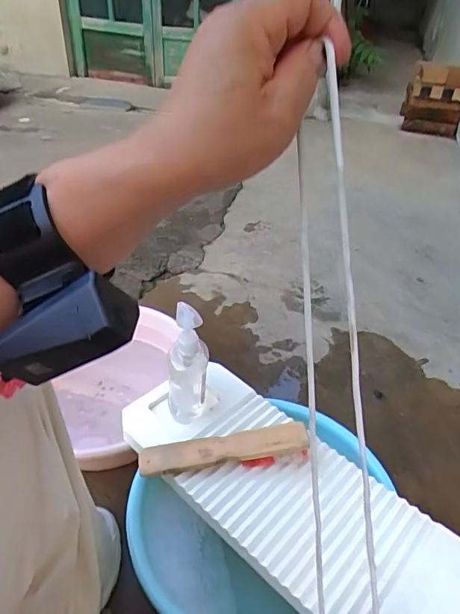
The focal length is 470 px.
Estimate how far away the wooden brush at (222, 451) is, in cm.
59.5
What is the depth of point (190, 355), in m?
0.601
